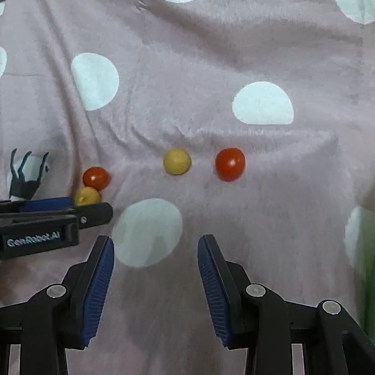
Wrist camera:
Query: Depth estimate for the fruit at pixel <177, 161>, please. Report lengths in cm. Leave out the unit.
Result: 25.4
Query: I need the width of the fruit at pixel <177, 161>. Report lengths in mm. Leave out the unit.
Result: 29
